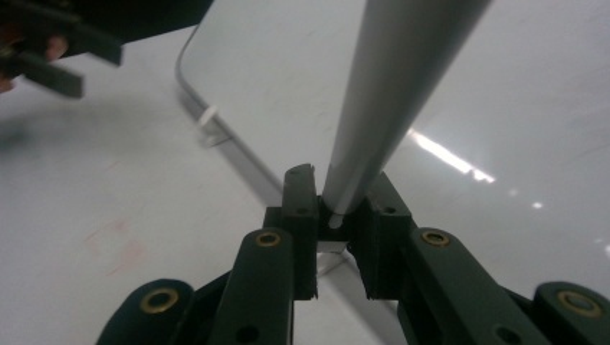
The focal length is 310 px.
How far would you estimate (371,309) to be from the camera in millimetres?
189

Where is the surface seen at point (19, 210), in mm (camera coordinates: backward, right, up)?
(-256, -235, -32)

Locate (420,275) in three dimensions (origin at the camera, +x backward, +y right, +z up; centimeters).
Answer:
(-6.4, 2.4, -2.1)

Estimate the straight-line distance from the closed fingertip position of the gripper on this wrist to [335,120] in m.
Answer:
0.107

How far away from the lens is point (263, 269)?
0.061 m

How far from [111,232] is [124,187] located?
0.047 m

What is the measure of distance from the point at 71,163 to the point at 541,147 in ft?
1.197

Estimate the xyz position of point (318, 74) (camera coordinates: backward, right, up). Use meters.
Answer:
(-0.230, 0.010, 0.072)

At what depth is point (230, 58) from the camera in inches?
11.67

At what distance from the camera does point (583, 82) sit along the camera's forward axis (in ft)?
0.456

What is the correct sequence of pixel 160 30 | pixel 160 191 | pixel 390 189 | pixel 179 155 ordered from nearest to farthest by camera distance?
pixel 390 189, pixel 160 191, pixel 179 155, pixel 160 30

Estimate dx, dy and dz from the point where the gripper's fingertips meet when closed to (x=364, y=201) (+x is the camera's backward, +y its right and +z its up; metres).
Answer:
(0.028, 0.007, -0.002)

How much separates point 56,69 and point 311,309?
10.13 inches

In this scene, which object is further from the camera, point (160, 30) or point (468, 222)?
point (160, 30)

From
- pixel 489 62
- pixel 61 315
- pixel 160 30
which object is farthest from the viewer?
pixel 160 30

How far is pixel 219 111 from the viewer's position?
284 millimetres

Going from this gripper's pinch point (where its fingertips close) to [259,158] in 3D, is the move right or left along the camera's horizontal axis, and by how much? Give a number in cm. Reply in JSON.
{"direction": "left", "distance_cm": 4.3}

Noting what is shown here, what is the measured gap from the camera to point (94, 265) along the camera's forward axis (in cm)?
21.9

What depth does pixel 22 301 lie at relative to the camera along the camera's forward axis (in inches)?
7.98

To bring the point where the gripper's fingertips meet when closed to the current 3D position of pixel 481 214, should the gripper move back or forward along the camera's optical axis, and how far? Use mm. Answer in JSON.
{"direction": "forward", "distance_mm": 36}

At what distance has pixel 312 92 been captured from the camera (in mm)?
228

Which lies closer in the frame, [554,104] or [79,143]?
[554,104]

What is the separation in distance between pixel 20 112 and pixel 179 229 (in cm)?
28.1

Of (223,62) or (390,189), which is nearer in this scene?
(390,189)

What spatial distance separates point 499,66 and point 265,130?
6.23 inches

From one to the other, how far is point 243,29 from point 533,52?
236mm

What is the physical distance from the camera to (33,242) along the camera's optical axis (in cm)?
23.4
